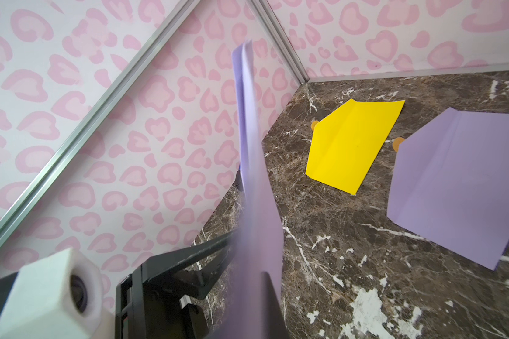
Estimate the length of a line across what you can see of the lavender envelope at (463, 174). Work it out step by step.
True span ≈ 21.6 cm
Opposite edges: (432, 241), (493, 113)
Span in the image = √((493 − 432)² + (241 − 113)²) = 142 px
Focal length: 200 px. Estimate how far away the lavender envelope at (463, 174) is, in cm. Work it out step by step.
Depth = focal length × true span ÷ span in the image = 200 × 21.6 ÷ 142 = 30.4 cm
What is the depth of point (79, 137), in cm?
46.3
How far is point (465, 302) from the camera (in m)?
0.245
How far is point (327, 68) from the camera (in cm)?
65.0
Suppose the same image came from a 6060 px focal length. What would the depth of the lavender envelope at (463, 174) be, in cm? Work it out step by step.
Depth = focal length × true span ÷ span in the image = 6060 × 21.6 ÷ 142 = 921.8 cm
